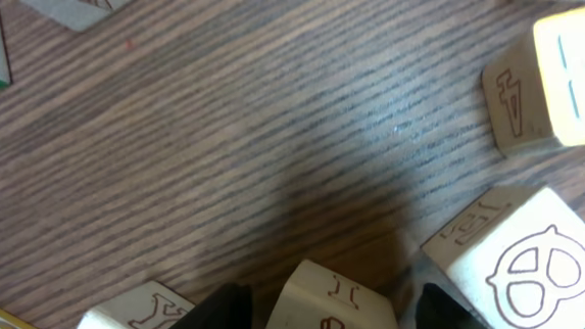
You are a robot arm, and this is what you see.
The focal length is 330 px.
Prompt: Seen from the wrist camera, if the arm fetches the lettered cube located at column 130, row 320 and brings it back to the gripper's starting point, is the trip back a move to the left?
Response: no

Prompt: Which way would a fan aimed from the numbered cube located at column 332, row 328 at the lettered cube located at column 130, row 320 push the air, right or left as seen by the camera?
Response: left

